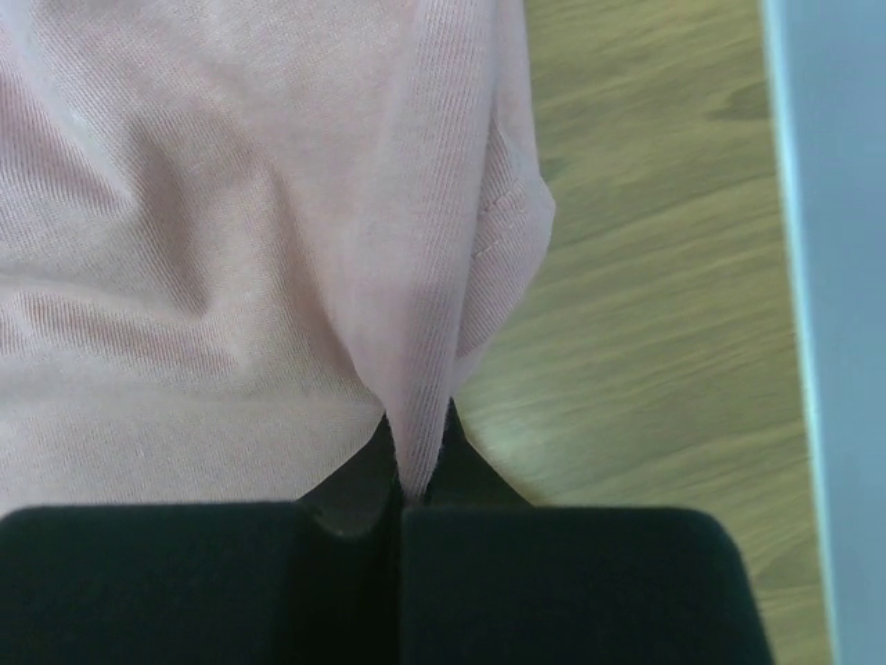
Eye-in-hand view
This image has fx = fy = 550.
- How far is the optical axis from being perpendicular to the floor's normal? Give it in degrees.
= 77
